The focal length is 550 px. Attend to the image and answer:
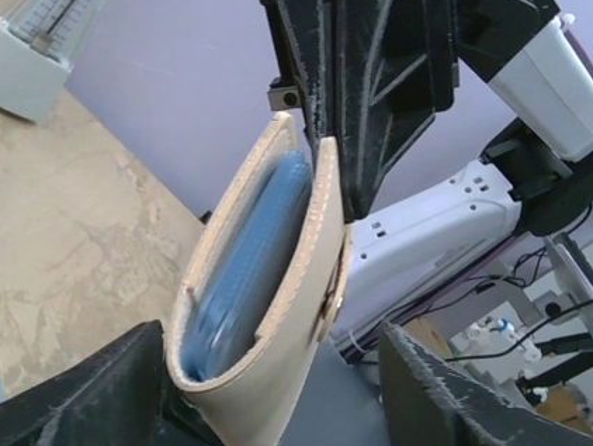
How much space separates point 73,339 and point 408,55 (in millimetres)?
338

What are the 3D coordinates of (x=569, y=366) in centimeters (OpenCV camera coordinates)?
(73.6, 38.6, 144.7)

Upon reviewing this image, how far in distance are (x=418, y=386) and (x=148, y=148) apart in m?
0.697

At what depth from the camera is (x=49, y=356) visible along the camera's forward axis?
38.9 cm

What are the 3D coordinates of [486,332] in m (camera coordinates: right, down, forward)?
(0.502, 0.289, 1.426)

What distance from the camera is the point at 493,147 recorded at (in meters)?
0.518

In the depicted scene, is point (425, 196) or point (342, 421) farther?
point (342, 421)

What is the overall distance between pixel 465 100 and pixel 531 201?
28.3 centimetres

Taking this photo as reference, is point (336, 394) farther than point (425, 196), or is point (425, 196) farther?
point (336, 394)

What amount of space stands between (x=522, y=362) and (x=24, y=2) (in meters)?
1.423

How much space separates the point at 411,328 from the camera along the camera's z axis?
2.947 ft

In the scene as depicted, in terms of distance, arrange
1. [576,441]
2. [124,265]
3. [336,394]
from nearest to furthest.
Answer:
[576,441]
[124,265]
[336,394]

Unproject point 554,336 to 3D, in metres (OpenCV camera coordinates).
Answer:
(0.677, 0.299, 1.417)

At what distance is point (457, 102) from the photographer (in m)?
0.735

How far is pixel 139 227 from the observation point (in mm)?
617

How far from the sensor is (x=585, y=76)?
1.299 ft

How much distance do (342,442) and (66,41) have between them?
0.537 meters

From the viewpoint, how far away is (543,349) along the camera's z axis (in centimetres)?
144.7

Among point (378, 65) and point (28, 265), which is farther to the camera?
point (28, 265)

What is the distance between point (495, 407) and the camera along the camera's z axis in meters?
0.087

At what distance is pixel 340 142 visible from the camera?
0.158 m

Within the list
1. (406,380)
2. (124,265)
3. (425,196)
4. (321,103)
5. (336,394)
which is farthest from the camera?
(336,394)

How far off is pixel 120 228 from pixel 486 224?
14.55 inches
